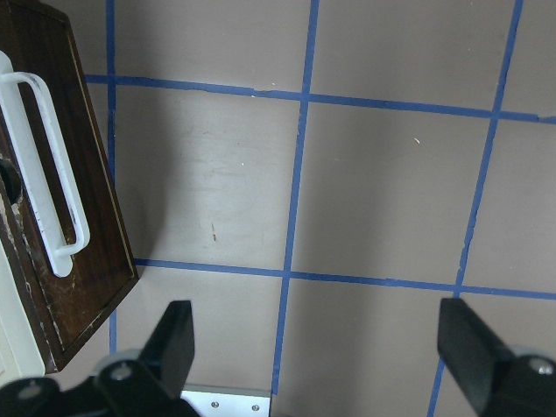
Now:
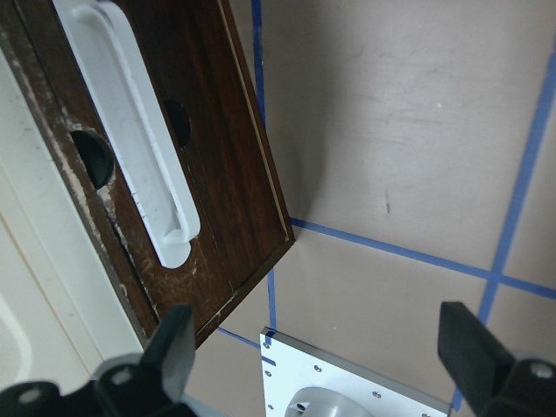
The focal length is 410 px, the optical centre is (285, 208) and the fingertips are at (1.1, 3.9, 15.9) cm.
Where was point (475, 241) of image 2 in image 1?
[272, 251]
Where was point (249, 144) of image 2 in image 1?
[104, 194]
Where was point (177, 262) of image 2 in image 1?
[65, 272]
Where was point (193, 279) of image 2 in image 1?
[73, 292]
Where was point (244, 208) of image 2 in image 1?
[103, 245]
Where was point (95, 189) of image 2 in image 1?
[10, 204]
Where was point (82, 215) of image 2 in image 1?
[1, 223]
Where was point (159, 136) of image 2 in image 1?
[67, 166]
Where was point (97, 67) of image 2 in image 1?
[16, 116]
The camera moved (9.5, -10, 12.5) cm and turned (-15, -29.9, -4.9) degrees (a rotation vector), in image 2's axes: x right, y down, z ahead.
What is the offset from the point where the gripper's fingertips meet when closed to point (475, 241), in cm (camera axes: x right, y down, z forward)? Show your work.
In image 1: (272, 251)
Lens distortion: small
Without the rotation = (272, 251) rotated by (15, 29.9, 4.9) degrees = (506, 148)
Shift in y = 148 - 241 = -93 px
Pixels from centre = 148 - 208 = -60 px
Depth = (focal length · move down - pixels from centre · move ahead) / shift = (410 · (-10) - (-60) · 12.5) / (-93) = (-4100 - (-750)) / (-93) = -3350 / (-93) = 36.0 cm
Right of the camera = (x - centre x) · depth / focal length = (475 - 285) · 36.0 / 410 = 16.7 cm
Down from the camera = (y - centre y) · depth / focal length = (241 - 208) · 36.0 / 410 = 2.9 cm
Offset = (right, down, depth) - fingertips = (16.7, 2.9, 36.0) - (1.1, 3.9, 15.9) = (15.6, -1.0, 20.1) cm
If I closed now, would that point be between the fingertips? no
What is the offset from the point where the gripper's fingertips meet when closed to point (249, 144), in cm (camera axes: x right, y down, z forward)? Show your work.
In image 1: (104, 194)
Lens distortion: small
Without the rotation = (104, 194) rotated by (15, 29.9, 4.9) degrees = (333, 80)
Shift in x = 333 - 249 = 84 px
Pixels from centre = 333 - 285 = 48 px
Depth = (focal length · move right - pixels from centre · move ahead) / shift = (410 · 9.5 - 48 · 12.5) / 84 = (3895 - 600) / 84 = 3295 / 84 = 39.2 cm
Right of the camera = (x - centre x) · depth / focal length = (249 - 285) · 39.2 / 410 = -3.4 cm
Down from the camera = (y - centre y) · depth / focal length = (144 - 208) · 39.2 / 410 = -6.1 cm
Offset = (right, down, depth) - fingertips = (-3.4, -6.1, 39.2) - (1.1, 3.9, 15.9) = (-4.5, -10.0, 23.3) cm
If I closed now, would that point be between the fingertips? no
